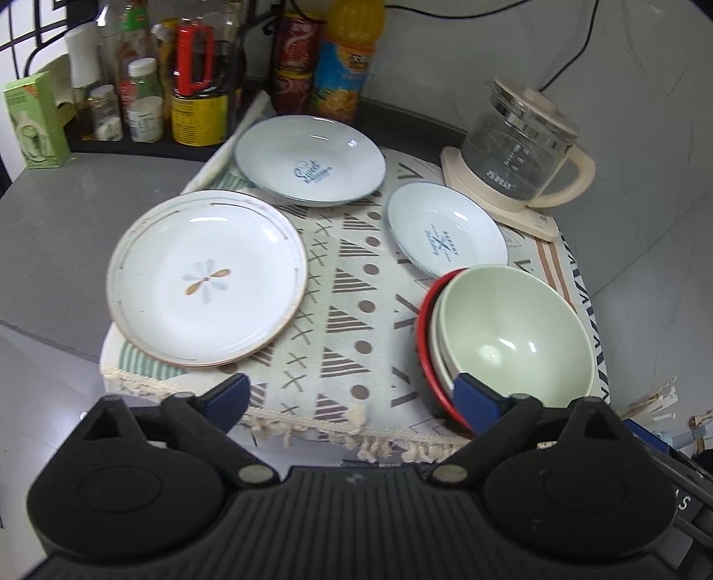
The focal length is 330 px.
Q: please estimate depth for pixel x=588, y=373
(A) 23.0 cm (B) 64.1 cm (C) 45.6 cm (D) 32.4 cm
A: A
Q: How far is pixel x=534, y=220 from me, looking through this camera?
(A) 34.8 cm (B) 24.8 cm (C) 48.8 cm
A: C
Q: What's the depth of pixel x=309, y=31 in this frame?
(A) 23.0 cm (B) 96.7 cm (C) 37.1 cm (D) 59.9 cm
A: C
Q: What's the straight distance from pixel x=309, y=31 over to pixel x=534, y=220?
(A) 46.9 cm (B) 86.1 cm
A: A
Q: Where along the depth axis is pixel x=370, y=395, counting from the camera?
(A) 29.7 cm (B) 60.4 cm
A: A
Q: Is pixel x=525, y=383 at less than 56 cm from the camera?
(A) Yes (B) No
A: A
